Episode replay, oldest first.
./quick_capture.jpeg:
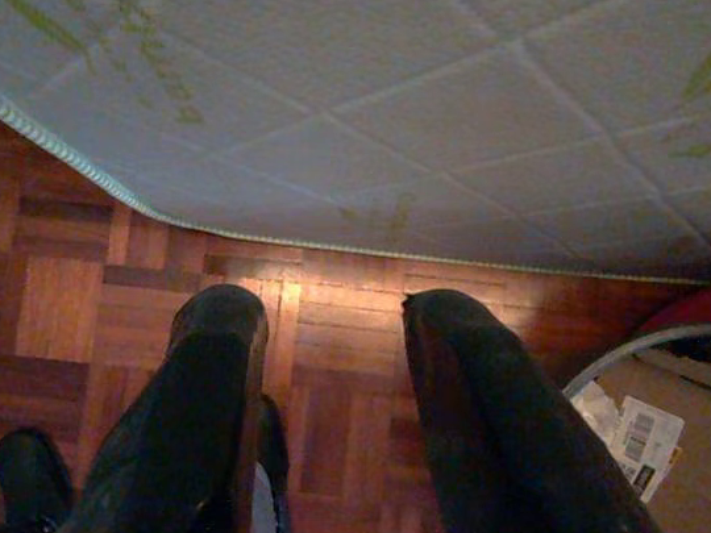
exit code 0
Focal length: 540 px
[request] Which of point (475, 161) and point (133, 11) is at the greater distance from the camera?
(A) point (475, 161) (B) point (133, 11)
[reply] (A)
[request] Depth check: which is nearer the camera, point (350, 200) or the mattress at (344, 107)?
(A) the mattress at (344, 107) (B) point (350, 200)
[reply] (A)
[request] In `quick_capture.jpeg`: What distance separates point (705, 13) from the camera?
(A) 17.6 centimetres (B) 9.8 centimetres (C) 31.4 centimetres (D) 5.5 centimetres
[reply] (A)
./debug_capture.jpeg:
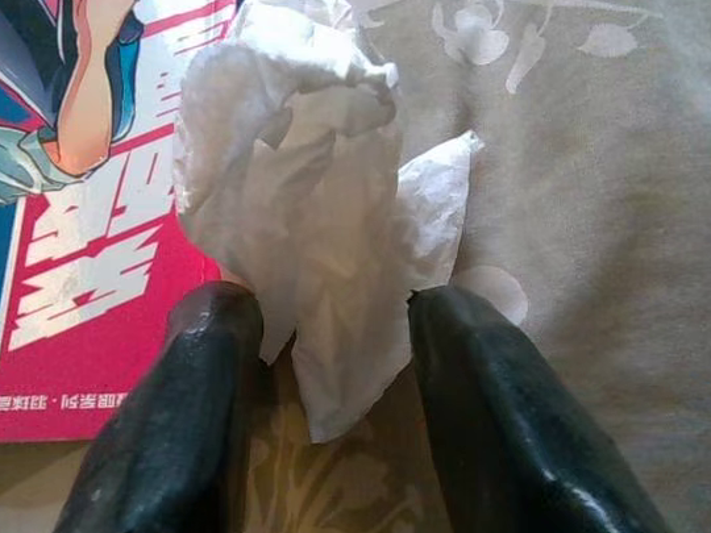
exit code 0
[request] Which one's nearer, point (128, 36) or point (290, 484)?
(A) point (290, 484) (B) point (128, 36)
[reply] (A)
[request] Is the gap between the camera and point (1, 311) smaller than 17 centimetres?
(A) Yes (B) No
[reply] (A)
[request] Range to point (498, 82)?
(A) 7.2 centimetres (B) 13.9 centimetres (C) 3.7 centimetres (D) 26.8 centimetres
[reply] (B)
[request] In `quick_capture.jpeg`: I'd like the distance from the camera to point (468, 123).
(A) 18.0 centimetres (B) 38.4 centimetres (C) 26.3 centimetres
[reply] (C)
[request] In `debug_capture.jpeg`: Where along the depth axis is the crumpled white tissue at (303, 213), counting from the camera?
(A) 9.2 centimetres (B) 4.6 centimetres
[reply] (A)
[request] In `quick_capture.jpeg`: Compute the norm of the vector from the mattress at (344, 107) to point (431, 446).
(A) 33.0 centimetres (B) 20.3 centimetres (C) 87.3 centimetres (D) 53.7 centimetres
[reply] (B)
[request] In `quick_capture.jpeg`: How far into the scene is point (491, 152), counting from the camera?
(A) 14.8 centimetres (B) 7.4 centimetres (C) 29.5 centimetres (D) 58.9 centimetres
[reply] (C)
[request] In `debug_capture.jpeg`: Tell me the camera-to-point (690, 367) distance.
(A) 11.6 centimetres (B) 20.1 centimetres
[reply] (A)
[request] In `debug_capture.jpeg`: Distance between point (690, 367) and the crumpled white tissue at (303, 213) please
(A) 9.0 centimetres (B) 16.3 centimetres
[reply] (A)
